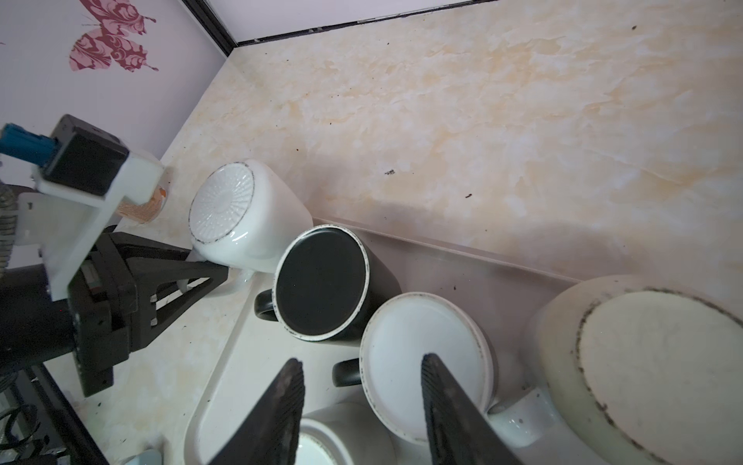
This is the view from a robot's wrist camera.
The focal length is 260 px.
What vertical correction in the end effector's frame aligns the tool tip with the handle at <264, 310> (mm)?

down: 73

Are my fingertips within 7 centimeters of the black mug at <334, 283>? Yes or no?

no

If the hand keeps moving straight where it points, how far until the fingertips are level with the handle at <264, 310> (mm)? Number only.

101

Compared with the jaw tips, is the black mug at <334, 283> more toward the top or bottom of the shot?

top

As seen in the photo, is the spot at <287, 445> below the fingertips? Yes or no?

yes

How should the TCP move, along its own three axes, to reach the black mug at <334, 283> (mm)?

left: 17, down: 32, forward: 84

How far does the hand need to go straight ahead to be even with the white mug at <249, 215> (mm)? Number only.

133

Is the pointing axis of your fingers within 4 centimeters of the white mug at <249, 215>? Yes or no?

no

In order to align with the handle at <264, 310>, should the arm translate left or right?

left

